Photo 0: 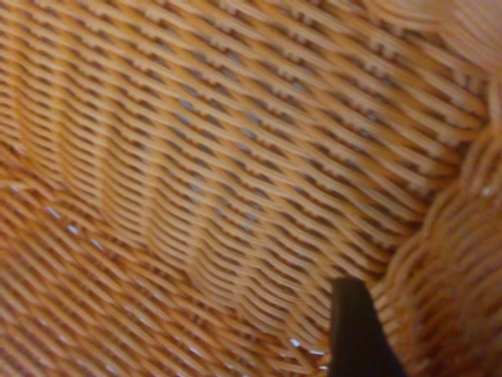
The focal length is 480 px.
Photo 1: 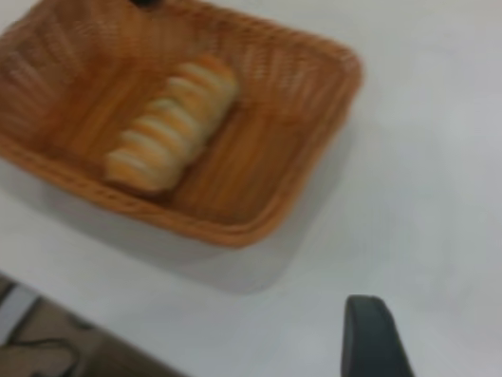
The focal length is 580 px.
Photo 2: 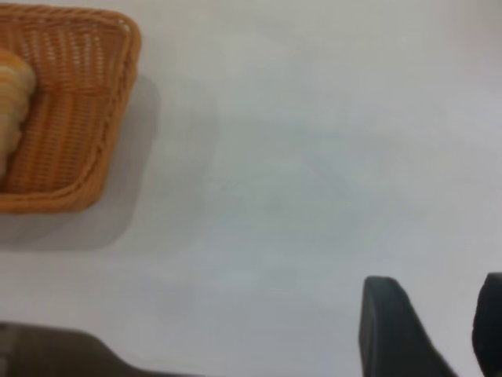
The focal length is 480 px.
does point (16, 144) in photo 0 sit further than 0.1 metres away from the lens Yes.
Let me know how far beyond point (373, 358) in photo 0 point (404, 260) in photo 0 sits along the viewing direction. 0.057 metres.
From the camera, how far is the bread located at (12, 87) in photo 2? 0.431 metres.
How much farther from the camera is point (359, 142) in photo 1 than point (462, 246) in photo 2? 0.084 metres.
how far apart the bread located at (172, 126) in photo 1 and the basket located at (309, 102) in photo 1 0.123 metres.
